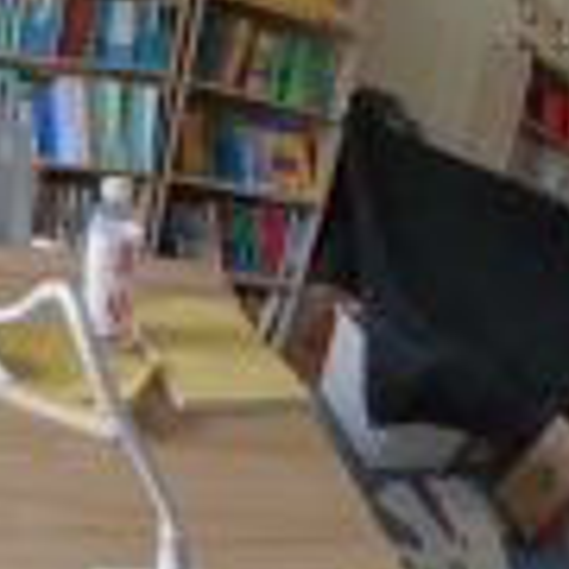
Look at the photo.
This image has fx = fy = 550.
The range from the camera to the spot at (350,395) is 204 centimeters.
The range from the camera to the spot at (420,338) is 176 centimeters.
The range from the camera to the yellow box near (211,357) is 68 centimeters.
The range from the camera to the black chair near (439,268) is 194 centimeters.
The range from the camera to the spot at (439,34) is 226 centimeters.
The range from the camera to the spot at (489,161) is 242 centimeters.
